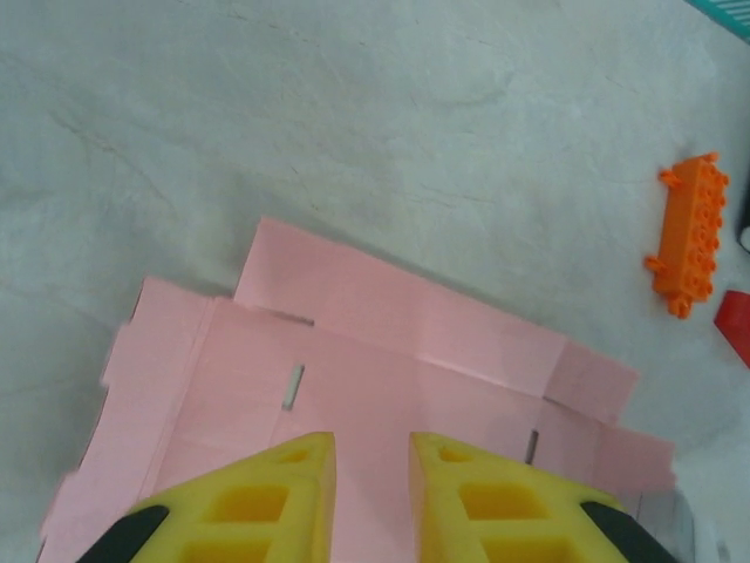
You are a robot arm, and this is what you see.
The side offset from the fingertips to the red block works out to 274 mm to the right.
The remaining forward travel before the fingers are even with the red block is 227 mm.
